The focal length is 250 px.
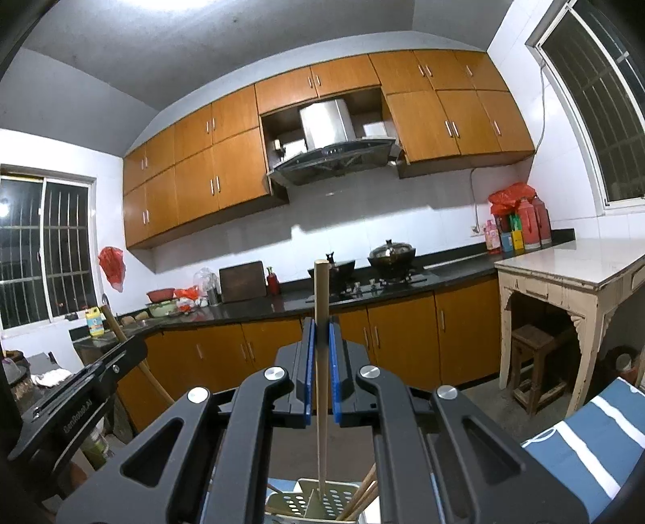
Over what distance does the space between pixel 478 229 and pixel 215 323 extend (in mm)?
2076

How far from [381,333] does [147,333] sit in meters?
1.643

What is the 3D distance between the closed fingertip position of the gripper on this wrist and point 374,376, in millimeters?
58

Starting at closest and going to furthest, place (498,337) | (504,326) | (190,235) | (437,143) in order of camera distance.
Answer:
(504,326) → (498,337) → (437,143) → (190,235)

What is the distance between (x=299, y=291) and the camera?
1881 millimetres

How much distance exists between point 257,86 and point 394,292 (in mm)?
1807

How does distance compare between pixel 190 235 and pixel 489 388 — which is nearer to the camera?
pixel 489 388

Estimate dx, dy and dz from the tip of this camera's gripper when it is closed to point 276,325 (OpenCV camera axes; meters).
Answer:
(-0.268, 0.339, 1.289)

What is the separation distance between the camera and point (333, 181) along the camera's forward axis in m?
1.898

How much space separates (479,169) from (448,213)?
0.522 m

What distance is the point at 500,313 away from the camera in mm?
1178

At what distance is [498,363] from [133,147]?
12.085ft

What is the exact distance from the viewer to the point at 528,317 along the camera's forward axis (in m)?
1.081

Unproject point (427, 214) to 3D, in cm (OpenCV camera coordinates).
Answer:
(81.3, -36.6, 177.7)

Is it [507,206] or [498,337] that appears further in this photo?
[507,206]

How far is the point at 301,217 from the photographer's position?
195.5 centimetres

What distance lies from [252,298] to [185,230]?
86.0 cm

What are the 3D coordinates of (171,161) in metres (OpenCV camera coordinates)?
(-1.294, -0.864, 1.735)

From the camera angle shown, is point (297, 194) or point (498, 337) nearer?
point (498, 337)

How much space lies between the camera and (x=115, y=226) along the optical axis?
1790 mm

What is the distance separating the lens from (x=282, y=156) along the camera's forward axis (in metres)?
1.931

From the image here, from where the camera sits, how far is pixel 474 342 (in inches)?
48.19

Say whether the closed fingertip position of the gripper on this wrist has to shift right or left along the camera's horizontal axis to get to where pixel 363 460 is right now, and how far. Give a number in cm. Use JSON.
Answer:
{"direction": "right", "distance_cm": 20.5}

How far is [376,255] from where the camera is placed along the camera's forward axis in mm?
1547

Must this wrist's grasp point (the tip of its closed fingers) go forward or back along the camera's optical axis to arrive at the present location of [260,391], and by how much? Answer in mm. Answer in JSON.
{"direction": "back", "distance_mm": 63}

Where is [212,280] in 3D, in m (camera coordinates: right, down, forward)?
(-0.975, 0.166, 2.067)

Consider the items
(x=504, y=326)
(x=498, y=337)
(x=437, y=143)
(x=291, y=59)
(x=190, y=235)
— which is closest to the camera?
(x=504, y=326)
